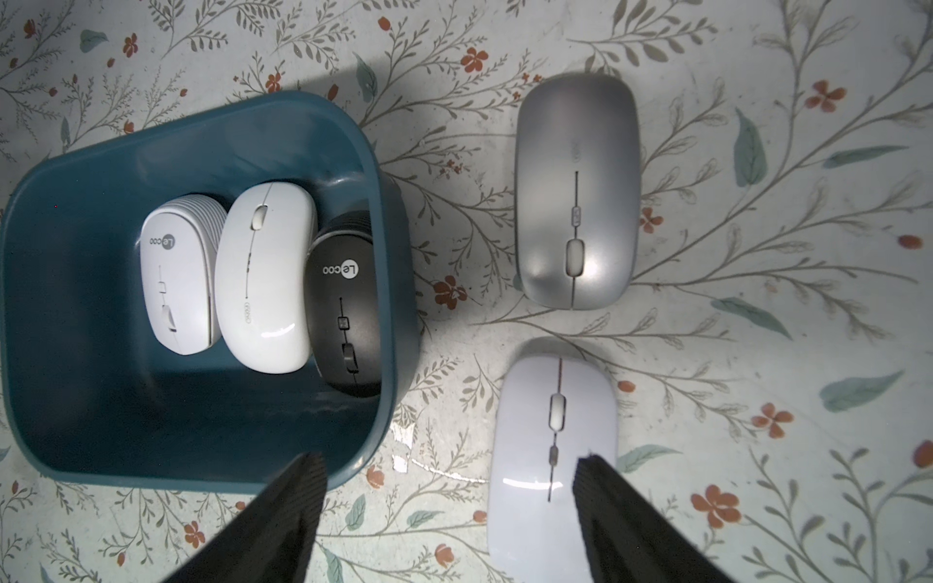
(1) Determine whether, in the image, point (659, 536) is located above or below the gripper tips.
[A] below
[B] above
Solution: A
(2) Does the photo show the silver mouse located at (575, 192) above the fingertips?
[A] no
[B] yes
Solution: B
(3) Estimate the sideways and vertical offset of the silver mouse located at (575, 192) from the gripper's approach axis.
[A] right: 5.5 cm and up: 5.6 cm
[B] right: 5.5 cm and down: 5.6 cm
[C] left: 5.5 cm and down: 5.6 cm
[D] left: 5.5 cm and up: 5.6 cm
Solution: A
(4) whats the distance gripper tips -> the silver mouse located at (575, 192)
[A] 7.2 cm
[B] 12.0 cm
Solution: B
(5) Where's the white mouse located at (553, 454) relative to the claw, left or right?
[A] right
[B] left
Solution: A
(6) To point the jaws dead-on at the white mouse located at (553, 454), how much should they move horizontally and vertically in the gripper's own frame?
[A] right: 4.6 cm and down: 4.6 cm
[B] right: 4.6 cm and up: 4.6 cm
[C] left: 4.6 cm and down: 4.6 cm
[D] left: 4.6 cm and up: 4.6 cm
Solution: A
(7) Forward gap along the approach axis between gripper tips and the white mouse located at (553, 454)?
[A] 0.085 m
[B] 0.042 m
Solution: B
